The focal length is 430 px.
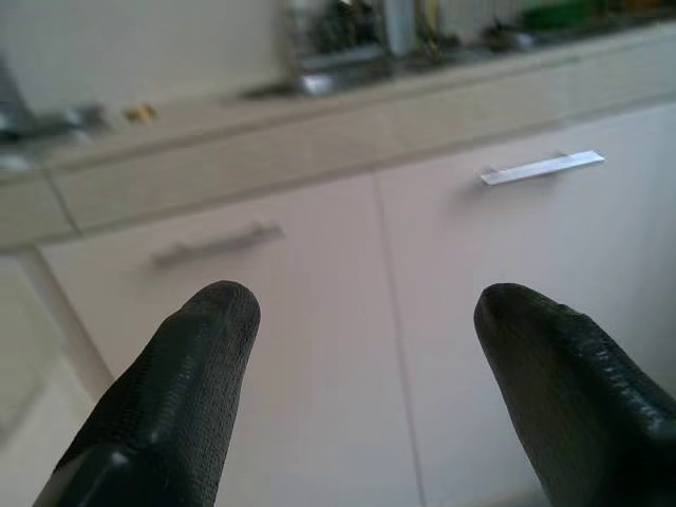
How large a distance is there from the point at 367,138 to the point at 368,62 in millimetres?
514

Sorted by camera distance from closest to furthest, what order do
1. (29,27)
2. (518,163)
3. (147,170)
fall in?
1. (147,170)
2. (518,163)
3. (29,27)

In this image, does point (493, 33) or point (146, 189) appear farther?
point (493, 33)

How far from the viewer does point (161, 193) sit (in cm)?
46.6

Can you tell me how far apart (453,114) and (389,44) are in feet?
1.727

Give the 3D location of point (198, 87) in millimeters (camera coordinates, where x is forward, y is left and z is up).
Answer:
(929, 309, 365)

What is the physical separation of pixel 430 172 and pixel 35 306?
48.7cm

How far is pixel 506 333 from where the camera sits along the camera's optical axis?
0.088 meters

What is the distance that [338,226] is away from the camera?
522mm

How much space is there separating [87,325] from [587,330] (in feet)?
1.879

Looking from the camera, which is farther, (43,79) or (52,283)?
(43,79)

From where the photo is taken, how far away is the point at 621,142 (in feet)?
1.759

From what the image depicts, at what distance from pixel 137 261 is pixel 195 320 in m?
0.467

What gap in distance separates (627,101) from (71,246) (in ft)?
2.205

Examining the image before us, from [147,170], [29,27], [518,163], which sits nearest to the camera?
[147,170]

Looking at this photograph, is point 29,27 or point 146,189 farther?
point 29,27

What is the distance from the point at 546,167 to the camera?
0.519 meters

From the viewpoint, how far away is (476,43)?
3.036 feet

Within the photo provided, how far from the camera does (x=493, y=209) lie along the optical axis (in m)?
0.547

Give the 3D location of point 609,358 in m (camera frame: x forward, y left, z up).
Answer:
(0.065, -0.041, -0.016)

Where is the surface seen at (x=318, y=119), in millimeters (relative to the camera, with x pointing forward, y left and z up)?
(459, 23, 145)

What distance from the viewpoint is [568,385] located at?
0.218ft

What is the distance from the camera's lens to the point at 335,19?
0.873m
